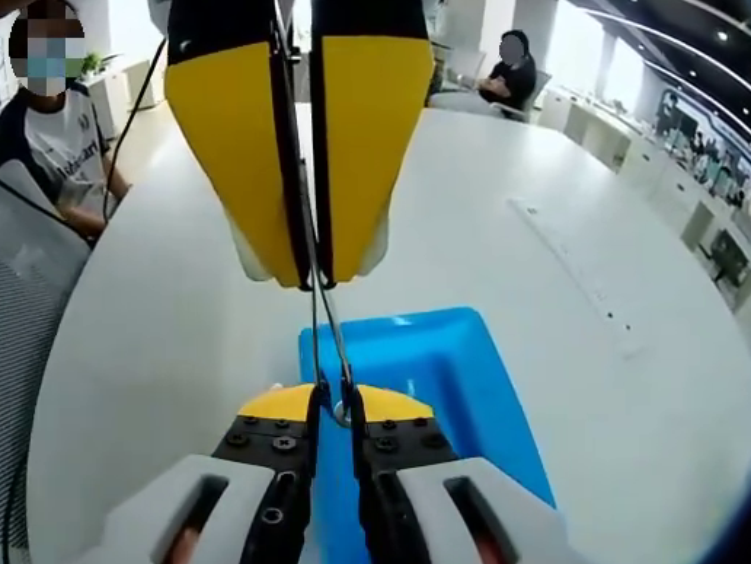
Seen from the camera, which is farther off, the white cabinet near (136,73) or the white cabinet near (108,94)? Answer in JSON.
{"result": "white cabinet near (136,73)"}
